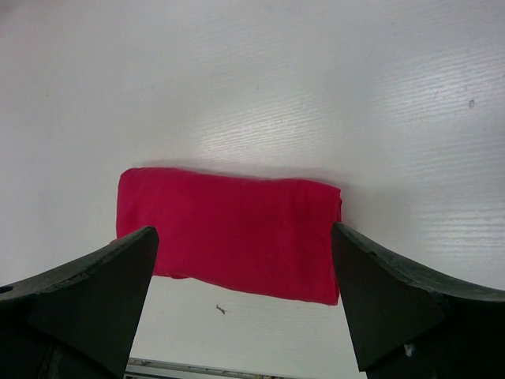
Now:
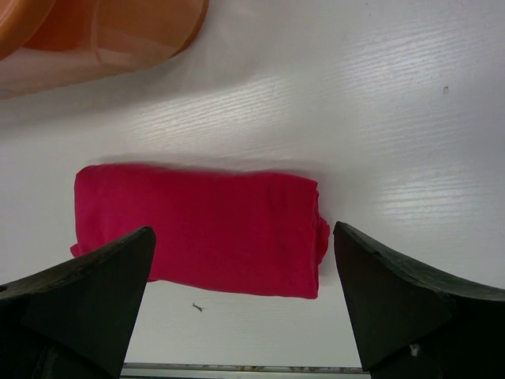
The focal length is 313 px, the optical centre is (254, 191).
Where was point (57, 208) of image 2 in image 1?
[101, 206]
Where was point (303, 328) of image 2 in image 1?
[323, 339]
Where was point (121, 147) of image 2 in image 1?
[161, 153]
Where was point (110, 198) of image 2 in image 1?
[148, 197]
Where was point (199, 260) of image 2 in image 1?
[224, 259]
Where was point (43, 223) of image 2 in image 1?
[87, 221]
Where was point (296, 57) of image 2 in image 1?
[324, 72]
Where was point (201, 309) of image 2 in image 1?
[224, 312]
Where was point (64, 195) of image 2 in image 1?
[108, 195]
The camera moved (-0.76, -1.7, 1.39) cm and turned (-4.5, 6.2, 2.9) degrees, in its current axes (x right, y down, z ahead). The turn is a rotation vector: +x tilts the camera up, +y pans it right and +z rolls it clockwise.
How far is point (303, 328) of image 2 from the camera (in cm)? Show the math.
In image 1: (323, 339)
Lens distortion: small
With the camera's turn undone = (323, 339) rotated by (4.5, -6.2, -2.9) degrees = (293, 305)
Parallax in y = 305 - 328 = -23 px
Pixels from centre = 305 - 191 = 114 px
Depth = (focal length * move down - pixels from centre * move ahead) / parallax = (313 * (-1.7) - 114 * 1.39) / (-23) = (-532.1 - 158.46) / (-23) = -690.56 / (-23) = 30.0 cm
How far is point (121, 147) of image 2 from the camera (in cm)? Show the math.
In image 1: (161, 153)
Lens distortion: small
With the camera's turn undone = (161, 153) rotated by (4.5, -6.2, -2.9) degrees = (119, 132)
Parallax in y = 132 - 147 = -15 px
Pixels from centre = 132 - 191 = -59 px
Depth = (focal length * move down - pixels from centre * move ahead) / parallax = (313 * (-1.7) - (-59) * 1.39) / (-15) = (-532.1 - (-82.01)) / (-15) = -450.09 / (-15) = 30.0 cm
